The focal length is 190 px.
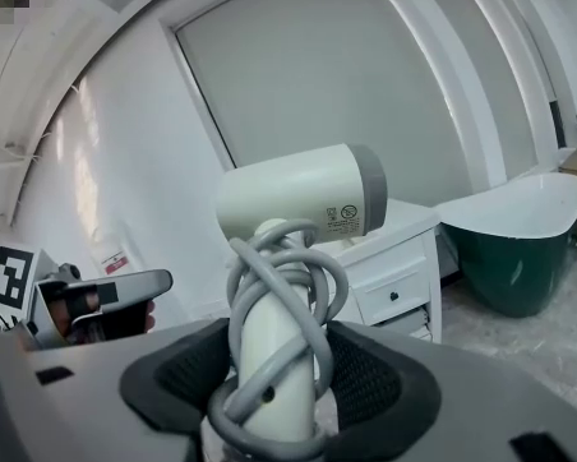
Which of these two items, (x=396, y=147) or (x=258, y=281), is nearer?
(x=258, y=281)

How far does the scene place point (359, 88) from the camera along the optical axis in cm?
105.4

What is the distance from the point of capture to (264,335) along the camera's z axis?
0.087m

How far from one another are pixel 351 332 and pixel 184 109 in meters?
1.378

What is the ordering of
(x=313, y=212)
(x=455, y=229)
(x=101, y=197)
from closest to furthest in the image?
(x=313, y=212), (x=455, y=229), (x=101, y=197)

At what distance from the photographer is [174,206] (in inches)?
45.66

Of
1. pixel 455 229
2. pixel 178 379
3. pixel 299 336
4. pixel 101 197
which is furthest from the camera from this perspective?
pixel 101 197

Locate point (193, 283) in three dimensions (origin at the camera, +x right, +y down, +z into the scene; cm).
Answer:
(-70.3, 39.6, 131.6)

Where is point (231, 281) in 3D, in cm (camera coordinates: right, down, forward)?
(-3.2, 2.9, 10.6)

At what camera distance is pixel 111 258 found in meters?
1.118

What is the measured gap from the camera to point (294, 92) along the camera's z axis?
3.535ft

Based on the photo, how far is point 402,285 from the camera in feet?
2.234

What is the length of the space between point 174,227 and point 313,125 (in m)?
1.143

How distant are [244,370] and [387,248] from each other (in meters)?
0.680

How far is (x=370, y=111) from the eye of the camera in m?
1.089

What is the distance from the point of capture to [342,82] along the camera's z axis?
3.437ft

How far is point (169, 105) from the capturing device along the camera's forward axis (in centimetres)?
97.5

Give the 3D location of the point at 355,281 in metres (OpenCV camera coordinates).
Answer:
(0.251, 0.188, 0.694)

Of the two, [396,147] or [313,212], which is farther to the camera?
[396,147]

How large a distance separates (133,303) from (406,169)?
1.474m

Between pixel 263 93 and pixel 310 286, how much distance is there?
1.349 metres

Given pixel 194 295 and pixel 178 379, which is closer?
pixel 178 379

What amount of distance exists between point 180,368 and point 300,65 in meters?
1.491
